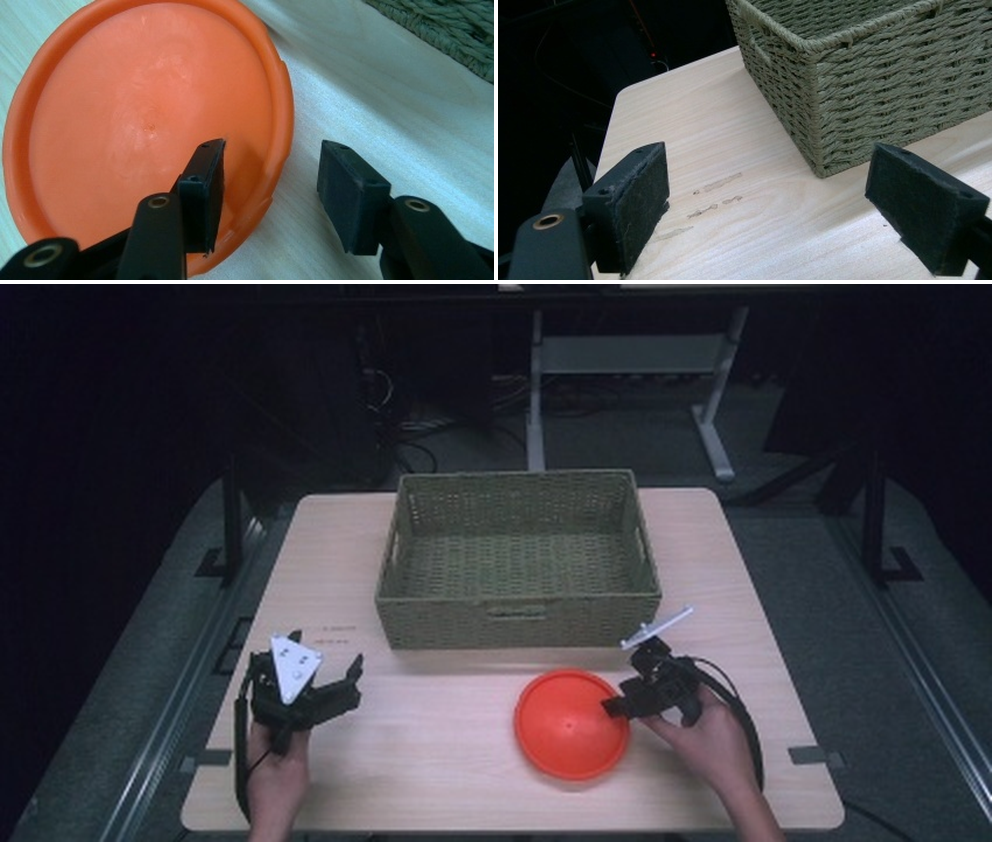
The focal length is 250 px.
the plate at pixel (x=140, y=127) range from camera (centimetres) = 13.2
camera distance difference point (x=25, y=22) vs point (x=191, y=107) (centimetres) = 5.1
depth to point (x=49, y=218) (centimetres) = 12.5
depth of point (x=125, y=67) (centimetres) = 13.7
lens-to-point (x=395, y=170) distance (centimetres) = 11.1
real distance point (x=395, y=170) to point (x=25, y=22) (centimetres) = 25.2
